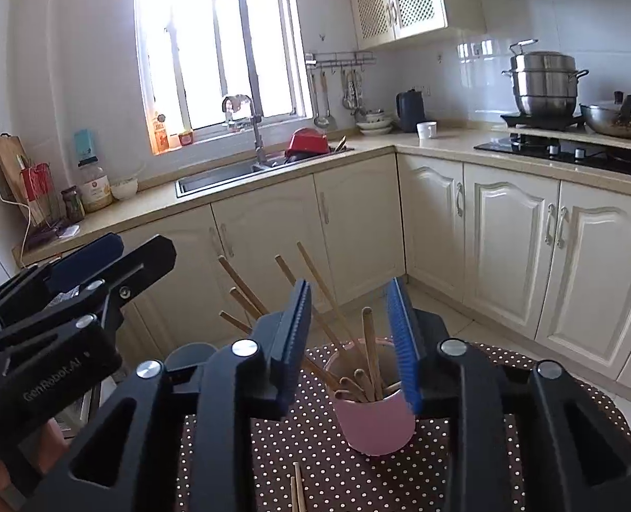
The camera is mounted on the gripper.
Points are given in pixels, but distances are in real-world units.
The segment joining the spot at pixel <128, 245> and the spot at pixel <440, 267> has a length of 1.39 m.
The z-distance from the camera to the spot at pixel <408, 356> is 0.08 m.
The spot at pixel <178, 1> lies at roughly 1.33 m from the camera.
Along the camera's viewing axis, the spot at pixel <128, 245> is 1.09 m out.
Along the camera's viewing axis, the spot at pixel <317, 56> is 1.73 m out.
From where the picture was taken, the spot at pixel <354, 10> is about 1.68 m away.
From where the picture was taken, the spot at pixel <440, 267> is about 1.49 m away.
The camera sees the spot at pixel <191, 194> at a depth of 1.22 m.
